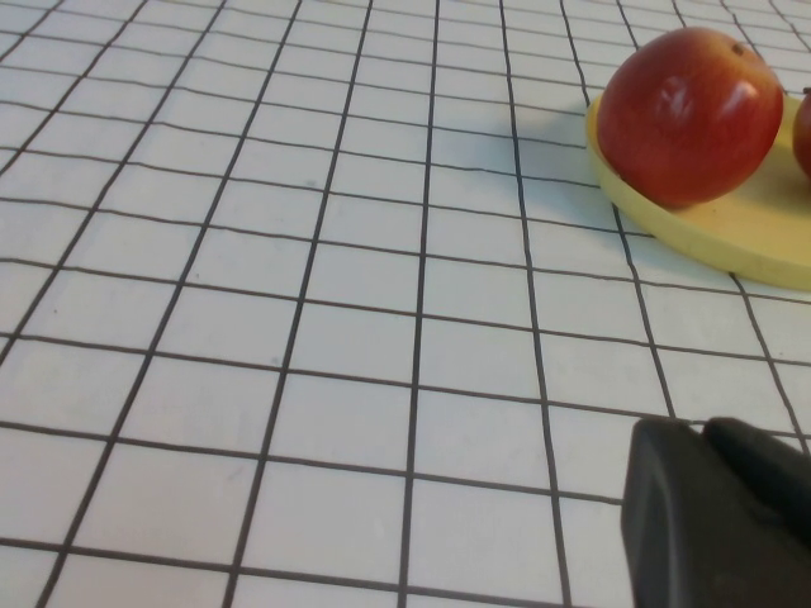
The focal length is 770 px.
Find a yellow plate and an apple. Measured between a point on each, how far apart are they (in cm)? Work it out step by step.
Yellow plate: at (750, 233), depth ≈ 38.8 cm
Apple: at (691, 108), depth ≈ 34.8 cm
Offset in the image plane ≈ 6.9 cm
Depth offset = 38.8 − 34.8 = 4.0 cm
Straight-line distance = √(offset in the image plane² + depth offset²) = √(6.9² + 4.0²) = 8.0 cm
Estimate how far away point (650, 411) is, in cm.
29.0
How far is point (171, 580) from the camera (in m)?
0.217
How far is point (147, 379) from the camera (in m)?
0.271
